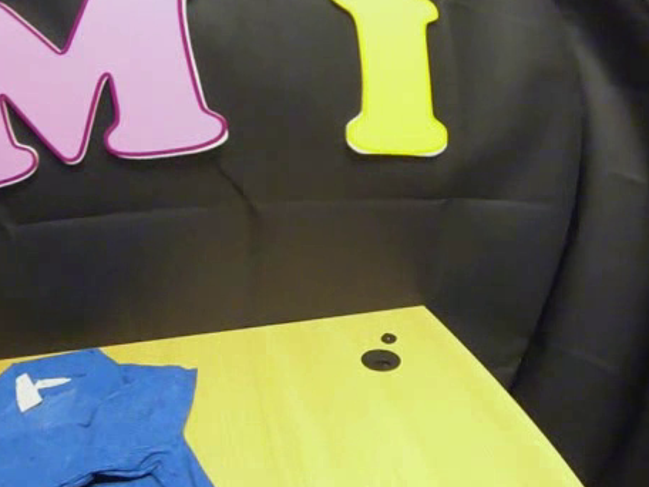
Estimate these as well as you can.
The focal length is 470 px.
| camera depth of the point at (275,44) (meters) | 0.528 |
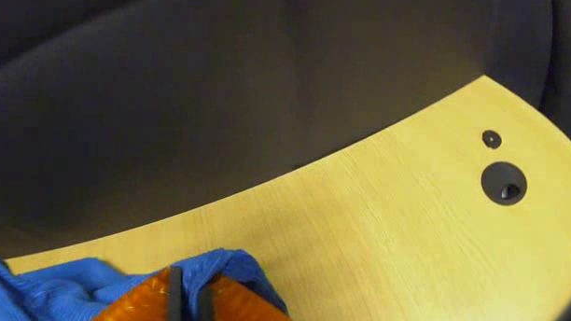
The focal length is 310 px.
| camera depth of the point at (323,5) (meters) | 0.172 |
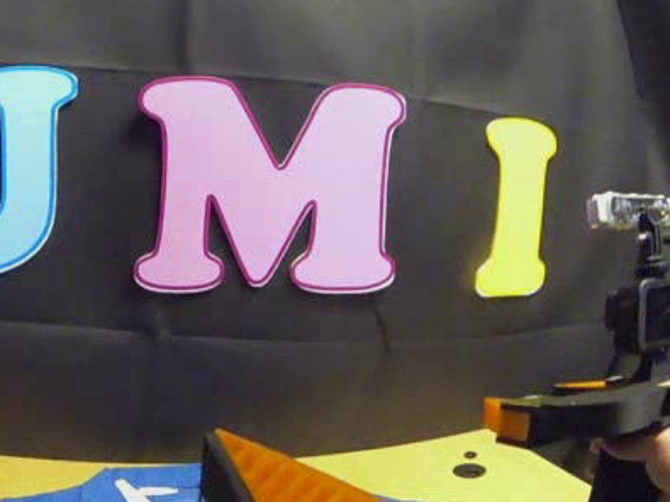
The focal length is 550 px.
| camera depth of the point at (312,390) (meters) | 0.778 |
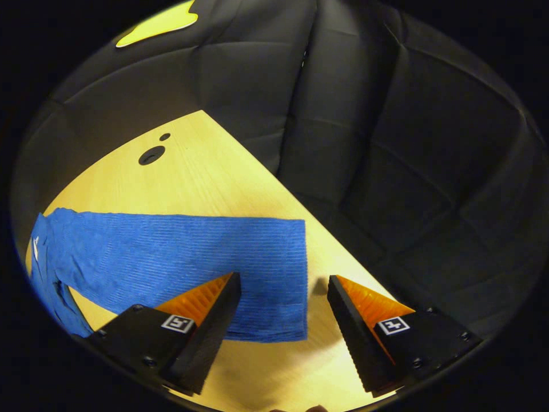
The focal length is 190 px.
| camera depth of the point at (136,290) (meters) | 0.114 |
